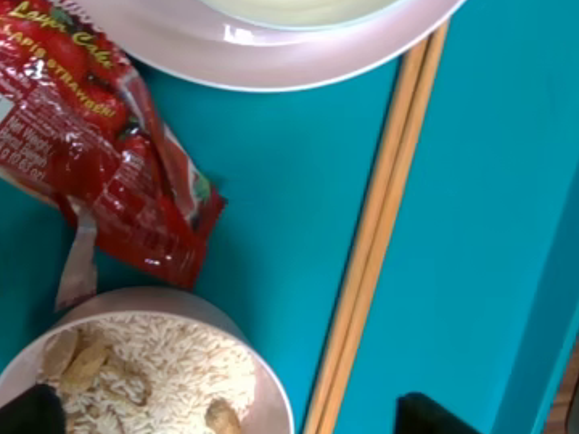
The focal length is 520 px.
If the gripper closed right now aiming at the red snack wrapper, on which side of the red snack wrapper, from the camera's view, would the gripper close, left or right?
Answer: right
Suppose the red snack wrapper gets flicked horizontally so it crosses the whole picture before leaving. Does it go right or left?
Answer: right
